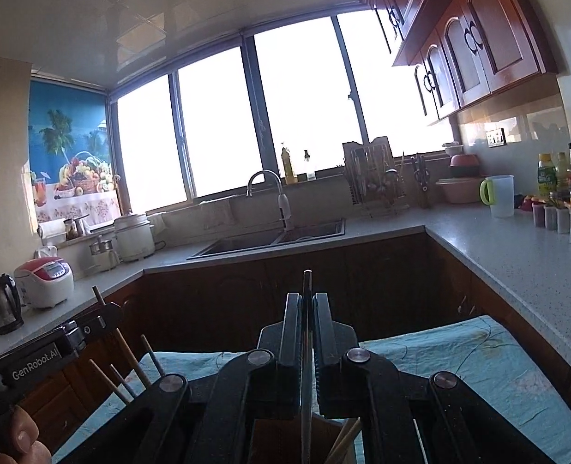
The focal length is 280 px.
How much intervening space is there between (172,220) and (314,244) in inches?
47.33

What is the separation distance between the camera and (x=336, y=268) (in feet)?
3.90

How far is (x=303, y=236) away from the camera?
1.38 metres

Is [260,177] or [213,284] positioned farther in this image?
[260,177]

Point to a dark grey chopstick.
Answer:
[307,372]

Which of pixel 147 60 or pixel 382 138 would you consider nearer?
pixel 382 138

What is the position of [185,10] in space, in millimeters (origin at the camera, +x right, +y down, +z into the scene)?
(-658, -1380, 1302)

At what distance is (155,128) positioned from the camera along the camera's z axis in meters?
2.03

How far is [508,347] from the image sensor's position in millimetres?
340

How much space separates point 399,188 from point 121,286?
1519mm

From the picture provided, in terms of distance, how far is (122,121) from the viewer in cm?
208.2

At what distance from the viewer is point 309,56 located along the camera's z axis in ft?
5.62

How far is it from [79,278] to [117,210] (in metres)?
0.81

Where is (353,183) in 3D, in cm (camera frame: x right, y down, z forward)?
(35.7, -25.3, 145.9)

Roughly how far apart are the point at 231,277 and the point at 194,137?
124.1 cm

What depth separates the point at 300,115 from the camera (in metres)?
1.81

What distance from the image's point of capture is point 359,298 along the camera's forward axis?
119.3 cm

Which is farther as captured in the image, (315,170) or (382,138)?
(315,170)
